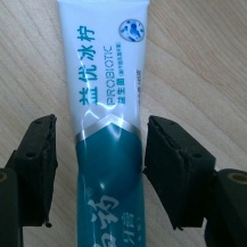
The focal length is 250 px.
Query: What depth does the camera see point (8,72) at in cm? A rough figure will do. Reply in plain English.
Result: Its depth is about 12 cm.
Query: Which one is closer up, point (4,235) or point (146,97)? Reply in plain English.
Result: point (4,235)
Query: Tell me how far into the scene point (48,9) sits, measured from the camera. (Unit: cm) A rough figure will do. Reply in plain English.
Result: Its depth is about 12 cm.
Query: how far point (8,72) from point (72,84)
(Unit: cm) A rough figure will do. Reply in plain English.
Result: About 4 cm.
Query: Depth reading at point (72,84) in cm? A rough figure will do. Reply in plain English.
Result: Its depth is about 11 cm.
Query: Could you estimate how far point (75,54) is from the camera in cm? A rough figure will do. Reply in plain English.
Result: Maybe 11 cm.
